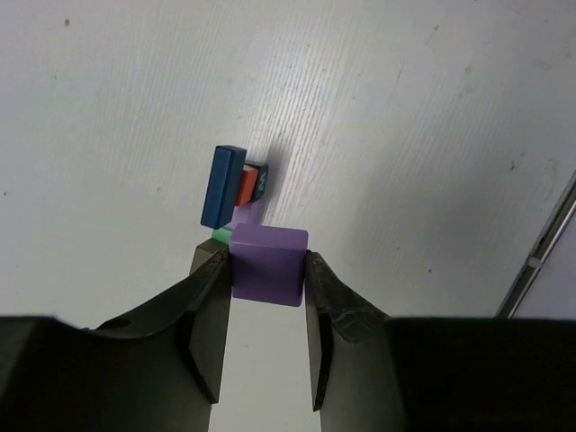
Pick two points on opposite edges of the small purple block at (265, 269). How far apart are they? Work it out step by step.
Physical size: about 3.2 cm
Endpoints: (262, 302), (270, 226)
Size in the image = sqrt((270 - 262)^2 + (302 - 226)^2) = 76 px
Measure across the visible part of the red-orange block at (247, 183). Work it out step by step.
Physical size: about 3.2 cm
Endpoints: (244, 204), (251, 167)
Size in the image = sqrt((251 - 244)^2 + (204 - 167)^2) = 38 px
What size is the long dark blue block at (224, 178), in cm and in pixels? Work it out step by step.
Physical size: about 6.1 cm
Endpoints: (215, 229), (231, 146)
Size in the image = sqrt((231 - 215)^2 + (229 - 146)^2) = 85 px
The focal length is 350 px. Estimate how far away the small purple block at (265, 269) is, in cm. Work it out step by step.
Distance from the camera = focal length * physical size / size in the image = 350 * 3.2 / 76 = 14.7 cm
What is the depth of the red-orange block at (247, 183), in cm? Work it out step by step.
Distance from the camera = focal length * physical size / size in the image = 350 * 3.2 / 38 = 29.5 cm
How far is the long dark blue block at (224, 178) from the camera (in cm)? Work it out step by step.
Distance from the camera = focal length * physical size / size in the image = 350 * 6.1 / 85 = 25.1 cm
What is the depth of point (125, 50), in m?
0.340
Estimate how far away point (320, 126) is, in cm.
31.4
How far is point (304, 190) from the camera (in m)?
0.329
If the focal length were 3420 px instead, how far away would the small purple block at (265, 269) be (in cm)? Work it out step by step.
Distance from the camera = focal length * physical size / size in the image = 3420 * 3.2 / 76 = 144.0 cm
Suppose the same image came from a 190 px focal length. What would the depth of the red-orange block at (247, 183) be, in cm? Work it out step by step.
Distance from the camera = focal length * physical size / size in the image = 190 * 3.2 / 38 = 16.0 cm
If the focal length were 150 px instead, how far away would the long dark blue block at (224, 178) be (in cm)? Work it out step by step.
Distance from the camera = focal length * physical size / size in the image = 150 * 6.1 / 85 = 10.8 cm
